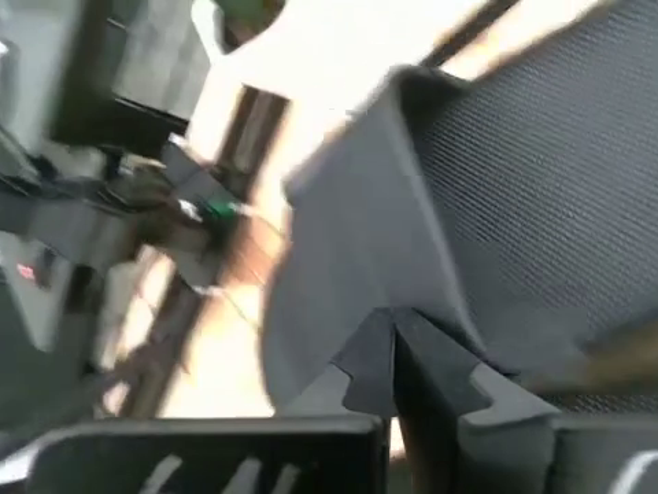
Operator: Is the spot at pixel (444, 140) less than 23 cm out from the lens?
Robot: yes
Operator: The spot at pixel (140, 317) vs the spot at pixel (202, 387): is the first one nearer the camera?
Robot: no
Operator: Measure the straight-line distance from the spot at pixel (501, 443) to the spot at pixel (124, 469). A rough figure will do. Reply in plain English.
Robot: Measured point to point, the spot at pixel (501, 443) and the spot at pixel (124, 469) are 4 cm apart.
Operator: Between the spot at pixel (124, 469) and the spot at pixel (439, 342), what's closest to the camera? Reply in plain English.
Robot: Between the spot at pixel (124, 469) and the spot at pixel (439, 342), the lens is nearest to the spot at pixel (124, 469).
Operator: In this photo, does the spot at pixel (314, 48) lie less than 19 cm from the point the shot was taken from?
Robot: no
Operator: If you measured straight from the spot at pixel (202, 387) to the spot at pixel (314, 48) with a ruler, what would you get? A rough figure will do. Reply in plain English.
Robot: Taking depth into account, the spot at pixel (202, 387) and the spot at pixel (314, 48) are 41 cm apart.
